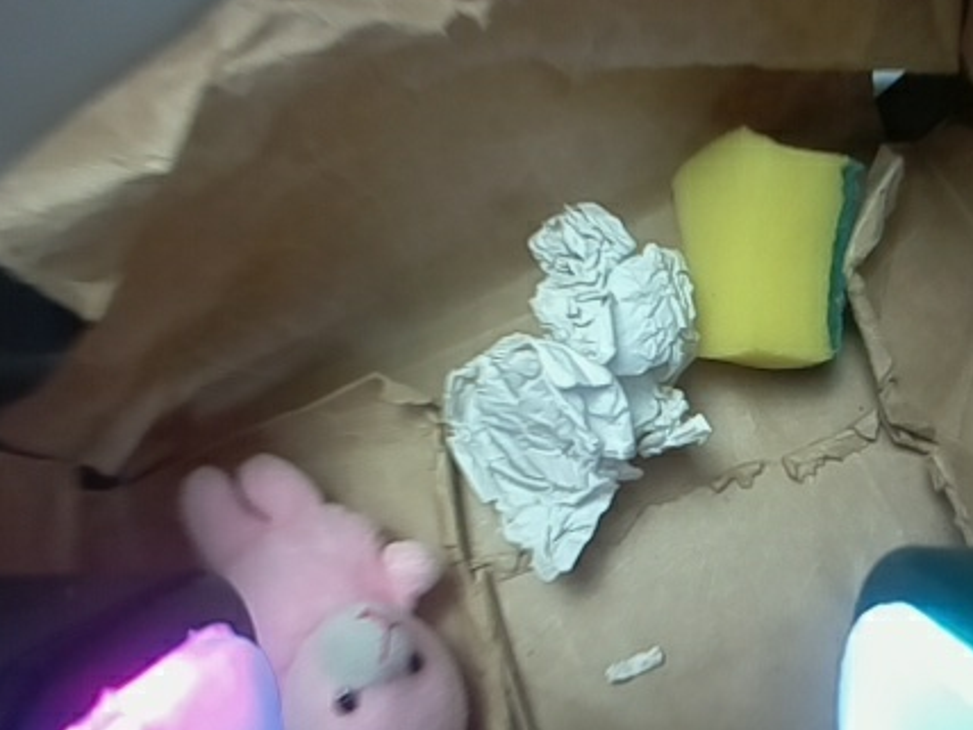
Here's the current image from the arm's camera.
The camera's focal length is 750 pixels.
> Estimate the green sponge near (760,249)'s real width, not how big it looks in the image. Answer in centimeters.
3.6
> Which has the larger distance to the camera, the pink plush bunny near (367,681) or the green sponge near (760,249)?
green sponge
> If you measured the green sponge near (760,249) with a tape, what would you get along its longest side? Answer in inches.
2.0
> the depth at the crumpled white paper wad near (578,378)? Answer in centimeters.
14.1
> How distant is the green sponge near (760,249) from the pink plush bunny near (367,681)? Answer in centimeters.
12.2
